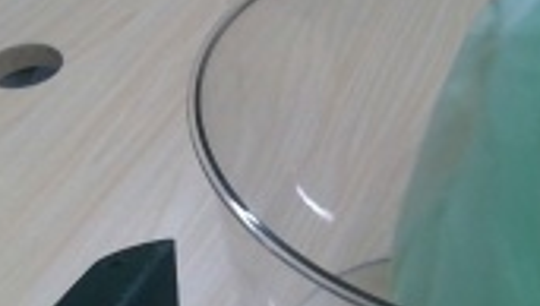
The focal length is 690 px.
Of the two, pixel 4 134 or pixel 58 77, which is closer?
pixel 4 134

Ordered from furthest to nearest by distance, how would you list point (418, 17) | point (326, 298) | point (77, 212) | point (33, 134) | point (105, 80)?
point (105, 80)
point (33, 134)
point (77, 212)
point (418, 17)
point (326, 298)

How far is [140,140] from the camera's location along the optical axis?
40.8 centimetres

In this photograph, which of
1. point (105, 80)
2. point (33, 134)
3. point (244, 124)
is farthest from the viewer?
point (105, 80)

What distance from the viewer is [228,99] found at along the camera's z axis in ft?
0.658

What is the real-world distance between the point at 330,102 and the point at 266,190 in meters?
0.039

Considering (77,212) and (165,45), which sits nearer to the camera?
(77,212)

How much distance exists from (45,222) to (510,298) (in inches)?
10.58

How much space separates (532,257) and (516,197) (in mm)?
14

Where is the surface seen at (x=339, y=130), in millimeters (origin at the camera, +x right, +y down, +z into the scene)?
(26, -8, 250)

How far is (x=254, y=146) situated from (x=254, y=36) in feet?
0.111

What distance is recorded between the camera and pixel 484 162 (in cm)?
15.7

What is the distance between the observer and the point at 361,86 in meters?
0.246

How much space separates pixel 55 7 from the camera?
1.704 ft

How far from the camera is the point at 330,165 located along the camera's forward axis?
25.4cm

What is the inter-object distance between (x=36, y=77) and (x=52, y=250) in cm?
15.2

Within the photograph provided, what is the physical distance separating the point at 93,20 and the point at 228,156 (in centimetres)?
33.8

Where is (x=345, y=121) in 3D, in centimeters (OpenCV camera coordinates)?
(2.8, -1.1, 24.9)

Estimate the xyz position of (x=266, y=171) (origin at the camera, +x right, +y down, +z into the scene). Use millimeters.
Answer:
(-1, 7, 232)

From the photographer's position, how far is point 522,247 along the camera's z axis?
15.3 centimetres

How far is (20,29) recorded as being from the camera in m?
0.500

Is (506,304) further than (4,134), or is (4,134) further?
(4,134)

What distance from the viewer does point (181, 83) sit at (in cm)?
44.8
